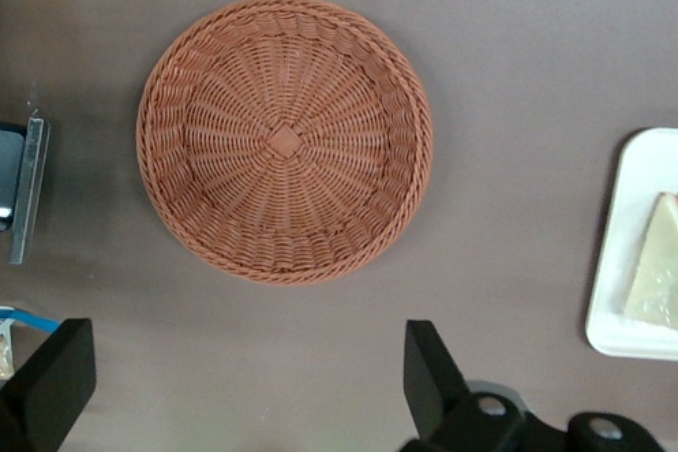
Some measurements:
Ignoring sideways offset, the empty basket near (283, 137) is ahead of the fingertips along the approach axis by 404 mm.
